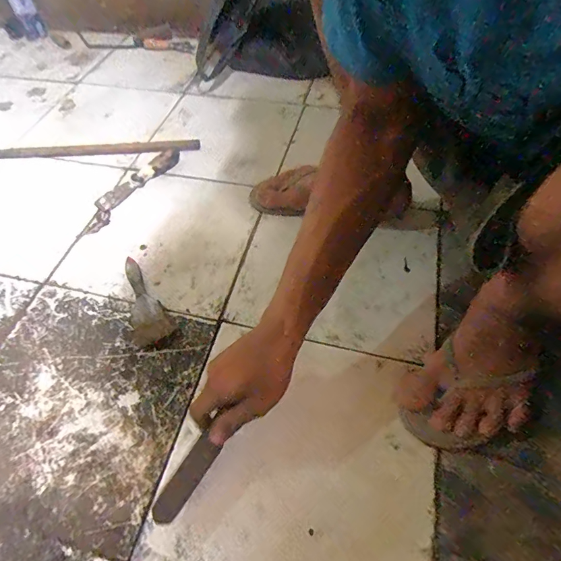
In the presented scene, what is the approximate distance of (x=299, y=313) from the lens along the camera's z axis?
41.0 cm

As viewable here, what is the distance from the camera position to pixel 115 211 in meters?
0.703

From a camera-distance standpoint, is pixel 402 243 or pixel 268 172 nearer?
pixel 402 243

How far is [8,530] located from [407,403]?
0.479 meters

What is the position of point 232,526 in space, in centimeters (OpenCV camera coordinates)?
(-5.3, 26.5, 40.9)

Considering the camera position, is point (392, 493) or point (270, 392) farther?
point (392, 493)

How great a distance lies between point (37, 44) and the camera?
1171mm

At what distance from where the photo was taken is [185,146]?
0.806 metres

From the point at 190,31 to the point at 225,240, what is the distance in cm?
82.3

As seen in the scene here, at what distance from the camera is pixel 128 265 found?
61.8 centimetres

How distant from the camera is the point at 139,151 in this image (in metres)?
0.817

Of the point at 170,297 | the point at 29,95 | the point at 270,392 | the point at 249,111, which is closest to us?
the point at 270,392

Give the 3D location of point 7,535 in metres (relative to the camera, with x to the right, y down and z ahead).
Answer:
(-0.297, 0.277, 0.396)

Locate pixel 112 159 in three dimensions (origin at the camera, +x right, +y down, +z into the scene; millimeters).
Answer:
(-360, -259, 817)

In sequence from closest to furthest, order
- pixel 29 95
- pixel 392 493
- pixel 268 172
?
pixel 392 493 < pixel 268 172 < pixel 29 95

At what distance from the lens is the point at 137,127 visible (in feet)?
3.182

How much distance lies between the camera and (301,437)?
47.3cm

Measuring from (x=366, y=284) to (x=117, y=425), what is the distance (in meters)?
0.403

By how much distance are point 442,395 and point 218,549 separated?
0.310 meters

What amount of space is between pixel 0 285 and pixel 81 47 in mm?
890

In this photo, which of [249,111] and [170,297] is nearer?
[170,297]

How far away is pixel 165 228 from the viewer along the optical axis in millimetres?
685

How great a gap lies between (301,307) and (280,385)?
84 millimetres
